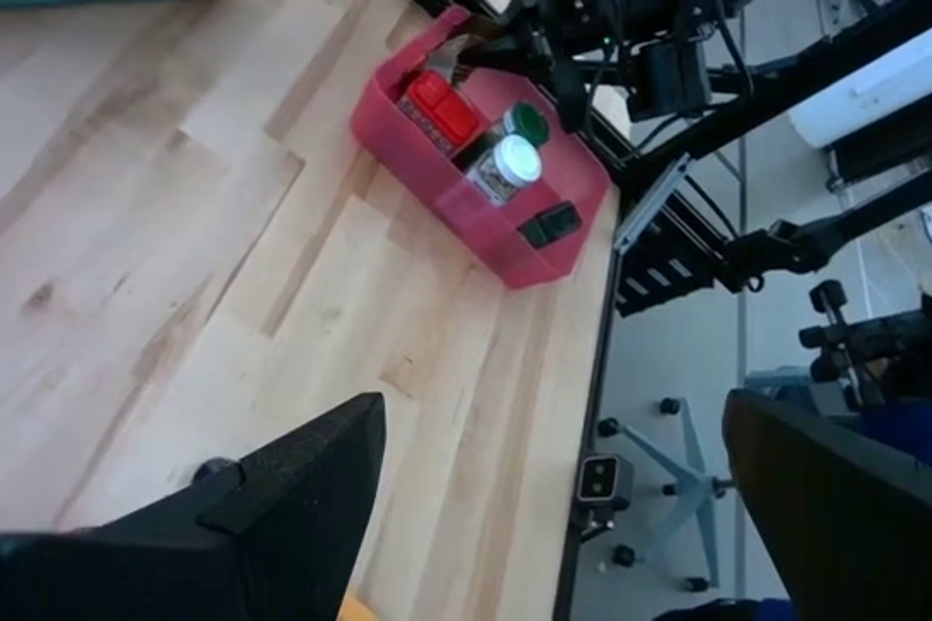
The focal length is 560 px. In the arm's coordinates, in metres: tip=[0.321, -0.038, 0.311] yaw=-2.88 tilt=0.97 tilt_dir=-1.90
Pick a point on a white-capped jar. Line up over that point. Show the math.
White-capped jar: at (506, 169)
Going straight down, the gripper lands at: (188, 509)
Error right in the picture ≈ 0.170 m
Error up in the picture ≈ 0.279 m
Picture right, in the arm's axes = (cos(yaw), sin(yaw)) = (cos(-2.88), sin(-2.88)) = (-0.966, -0.259)
Picture up, in the arm's axes = (-sin(yaw), cos(yaw)) = (0.259, -0.966)
Move = error right · picture right + error up · picture up = 0.170 · (-0.966, -0.259) + 0.279 · (0.259, -0.966) = (-0.092, -0.314) m
New position = tip + move = (0.321, -0.038) + (-0.092, -0.314) = (0.229, -0.352) m
Length of the move = √((-0.092)² + (-0.314)²) = 0.327 m
Lined up before moving (within 0.02 m)? 0.327 ≥ 0.02, so no
